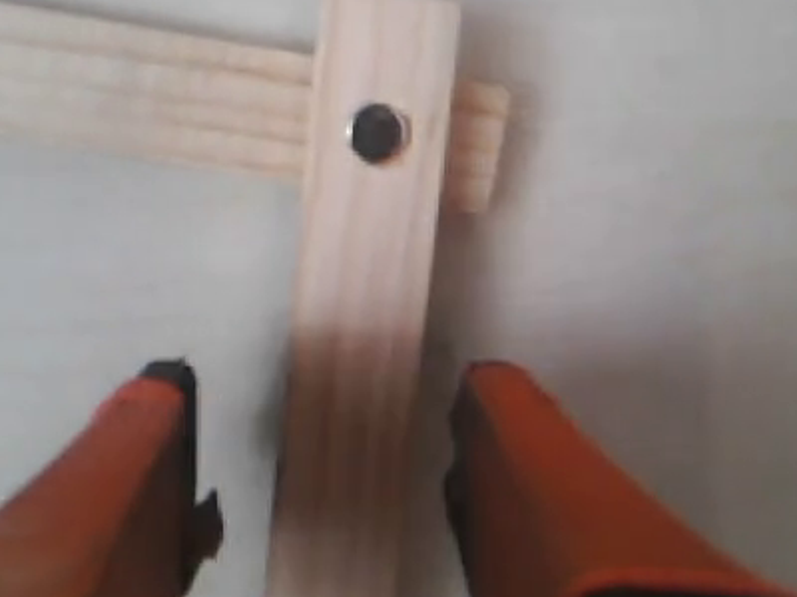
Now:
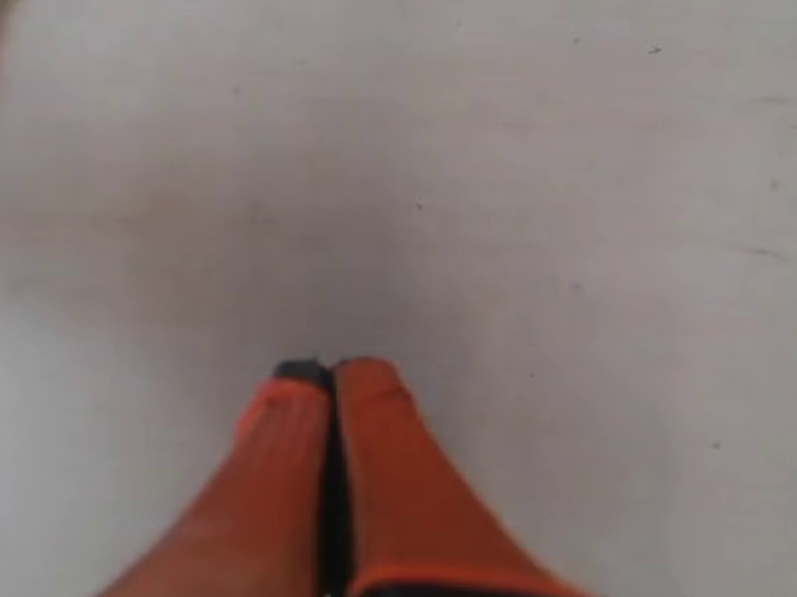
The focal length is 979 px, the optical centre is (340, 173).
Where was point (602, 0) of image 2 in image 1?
out of view
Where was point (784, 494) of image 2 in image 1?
out of view
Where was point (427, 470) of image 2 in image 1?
on the gripper
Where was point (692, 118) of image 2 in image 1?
out of view
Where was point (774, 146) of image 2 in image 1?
out of view
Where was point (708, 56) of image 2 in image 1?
out of view
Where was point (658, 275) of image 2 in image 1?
out of view
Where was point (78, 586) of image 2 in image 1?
out of view
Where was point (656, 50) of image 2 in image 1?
out of view
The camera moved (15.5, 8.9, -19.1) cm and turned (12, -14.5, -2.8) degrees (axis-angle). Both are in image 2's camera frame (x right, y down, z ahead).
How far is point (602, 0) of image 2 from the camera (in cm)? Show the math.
Match in image 1: out of view, so can't triangulate
Depth by eye ≈ 28.0 cm
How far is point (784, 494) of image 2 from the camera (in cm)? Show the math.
Match in image 1: out of view, so can't triangulate
Depth by eye ≈ 25.3 cm
